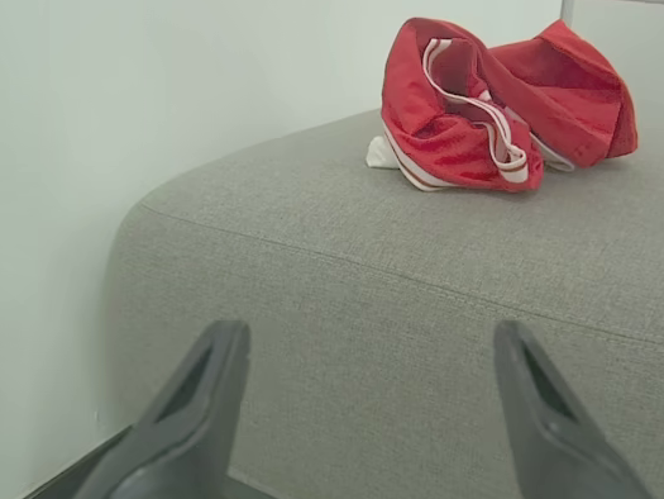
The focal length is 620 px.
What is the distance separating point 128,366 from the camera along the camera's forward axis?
57.5cm

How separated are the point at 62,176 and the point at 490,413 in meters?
0.432

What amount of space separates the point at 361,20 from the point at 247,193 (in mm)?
500

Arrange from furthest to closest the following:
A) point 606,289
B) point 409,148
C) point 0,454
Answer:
point 0,454 → point 409,148 → point 606,289

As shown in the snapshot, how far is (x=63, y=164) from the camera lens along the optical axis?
1.887 feet

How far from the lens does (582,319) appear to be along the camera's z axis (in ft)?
1.192

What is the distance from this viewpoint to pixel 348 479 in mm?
459

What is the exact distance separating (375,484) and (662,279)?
247 mm

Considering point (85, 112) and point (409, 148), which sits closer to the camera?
point (409, 148)

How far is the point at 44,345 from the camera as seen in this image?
0.595 meters

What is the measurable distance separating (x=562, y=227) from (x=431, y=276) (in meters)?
0.103

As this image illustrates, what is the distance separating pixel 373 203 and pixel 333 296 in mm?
88

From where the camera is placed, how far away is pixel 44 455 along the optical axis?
0.618 meters

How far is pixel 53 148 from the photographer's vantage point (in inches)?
22.20

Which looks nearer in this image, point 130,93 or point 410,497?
point 410,497

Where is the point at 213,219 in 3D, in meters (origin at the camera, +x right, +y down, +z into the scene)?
(-0.095, -0.023, 0.511)

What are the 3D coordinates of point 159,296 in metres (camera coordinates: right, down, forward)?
(-0.143, 0.041, 0.524)

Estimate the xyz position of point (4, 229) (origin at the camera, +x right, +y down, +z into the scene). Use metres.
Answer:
(-0.278, -0.016, 0.540)

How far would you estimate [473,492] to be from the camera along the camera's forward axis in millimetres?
398

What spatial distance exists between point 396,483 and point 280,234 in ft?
0.672

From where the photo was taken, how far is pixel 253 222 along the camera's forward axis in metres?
0.494

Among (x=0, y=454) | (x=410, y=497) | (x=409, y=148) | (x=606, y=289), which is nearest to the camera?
(x=606, y=289)

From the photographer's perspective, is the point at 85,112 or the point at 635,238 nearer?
the point at 635,238
